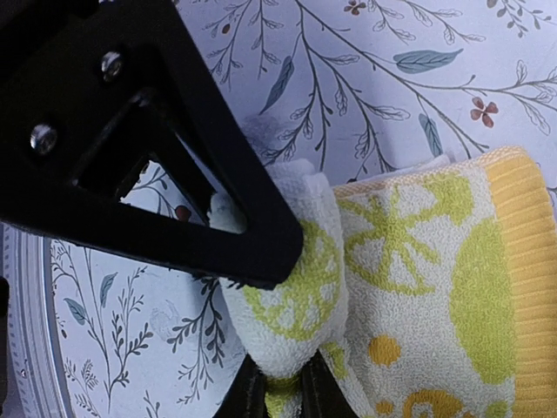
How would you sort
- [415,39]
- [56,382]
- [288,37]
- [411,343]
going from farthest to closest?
[56,382], [288,37], [415,39], [411,343]

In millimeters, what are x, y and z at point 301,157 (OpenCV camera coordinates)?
(10, -22, 129)

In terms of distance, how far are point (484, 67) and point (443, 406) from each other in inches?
5.59

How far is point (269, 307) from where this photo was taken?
7.6 cm

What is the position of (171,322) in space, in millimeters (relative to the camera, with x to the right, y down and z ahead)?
(-56, 60, 139)

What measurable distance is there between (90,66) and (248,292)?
0.07 m

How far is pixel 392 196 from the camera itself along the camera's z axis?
0.10 metres

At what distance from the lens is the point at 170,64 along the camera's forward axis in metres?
0.05

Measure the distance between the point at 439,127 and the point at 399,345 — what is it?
0.09 meters

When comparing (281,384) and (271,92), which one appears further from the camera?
(271,92)

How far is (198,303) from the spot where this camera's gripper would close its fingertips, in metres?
0.06

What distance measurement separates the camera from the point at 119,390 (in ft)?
0.48

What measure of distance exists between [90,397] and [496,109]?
0.30 meters

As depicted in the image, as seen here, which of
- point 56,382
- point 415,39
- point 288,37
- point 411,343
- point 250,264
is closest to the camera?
point 250,264

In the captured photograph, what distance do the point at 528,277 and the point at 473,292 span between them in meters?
0.02

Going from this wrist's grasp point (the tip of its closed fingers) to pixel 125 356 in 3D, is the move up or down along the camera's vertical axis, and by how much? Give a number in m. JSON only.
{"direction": "down", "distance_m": 0.038}

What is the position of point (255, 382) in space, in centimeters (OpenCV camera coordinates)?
(-0.6, 4.6, 6.9)

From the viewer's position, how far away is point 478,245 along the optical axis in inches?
3.25

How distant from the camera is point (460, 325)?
0.08 metres

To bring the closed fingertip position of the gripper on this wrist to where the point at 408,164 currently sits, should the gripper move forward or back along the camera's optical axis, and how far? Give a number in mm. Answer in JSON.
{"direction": "forward", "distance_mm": 18}

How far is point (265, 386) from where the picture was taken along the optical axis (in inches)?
2.75

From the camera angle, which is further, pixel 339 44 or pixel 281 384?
pixel 339 44

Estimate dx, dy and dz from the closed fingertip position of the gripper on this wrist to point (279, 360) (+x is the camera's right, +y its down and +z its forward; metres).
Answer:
(-0.001, -0.011, -0.021)

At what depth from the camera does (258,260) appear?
0.07 meters

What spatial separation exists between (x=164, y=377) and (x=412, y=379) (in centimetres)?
12.5

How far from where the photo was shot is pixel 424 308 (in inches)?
3.47

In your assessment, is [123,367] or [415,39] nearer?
[415,39]
